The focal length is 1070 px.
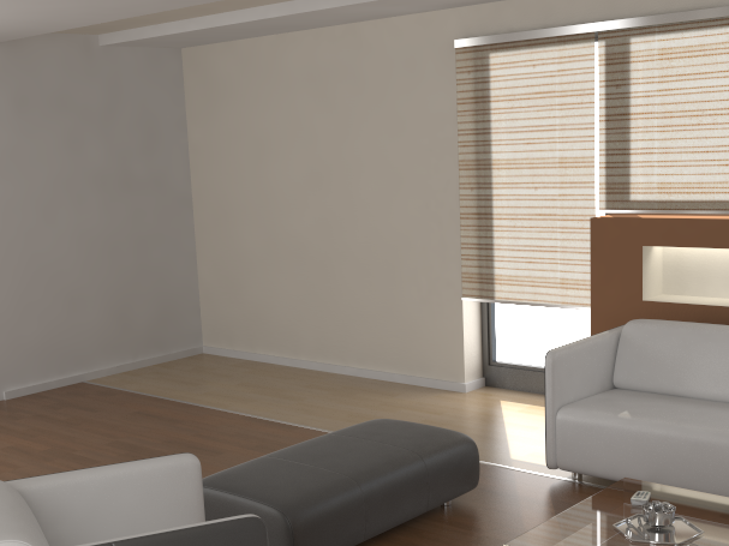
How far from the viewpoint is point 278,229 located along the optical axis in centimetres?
819

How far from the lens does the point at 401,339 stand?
7.52 metres

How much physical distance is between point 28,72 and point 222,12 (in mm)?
1569

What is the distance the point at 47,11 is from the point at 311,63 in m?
2.30

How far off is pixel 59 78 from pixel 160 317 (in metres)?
2.04

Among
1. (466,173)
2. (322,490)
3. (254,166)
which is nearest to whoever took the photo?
(322,490)

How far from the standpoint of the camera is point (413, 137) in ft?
23.7

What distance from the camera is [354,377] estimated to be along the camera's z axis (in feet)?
25.6

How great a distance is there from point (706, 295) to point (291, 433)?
2.54m

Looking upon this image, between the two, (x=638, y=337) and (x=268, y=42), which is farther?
(x=268, y=42)

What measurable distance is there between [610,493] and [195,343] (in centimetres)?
526

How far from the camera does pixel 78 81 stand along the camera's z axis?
7.92m

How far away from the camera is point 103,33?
794 cm

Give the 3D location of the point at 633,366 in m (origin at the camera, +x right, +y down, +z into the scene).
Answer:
(1.40, 0.49, 5.59)

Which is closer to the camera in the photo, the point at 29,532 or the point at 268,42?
the point at 29,532

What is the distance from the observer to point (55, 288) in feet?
25.7

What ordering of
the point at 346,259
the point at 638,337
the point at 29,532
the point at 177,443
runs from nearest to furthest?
the point at 29,532 → the point at 638,337 → the point at 177,443 → the point at 346,259

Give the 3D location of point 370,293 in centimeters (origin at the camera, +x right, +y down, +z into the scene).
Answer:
(4, 15, 766)

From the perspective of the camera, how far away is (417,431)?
199 inches

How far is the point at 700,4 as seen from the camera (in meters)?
5.88

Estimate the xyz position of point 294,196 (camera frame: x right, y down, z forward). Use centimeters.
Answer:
(-53, -58, 803)

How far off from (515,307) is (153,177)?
3165mm

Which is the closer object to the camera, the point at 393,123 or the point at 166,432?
the point at 166,432
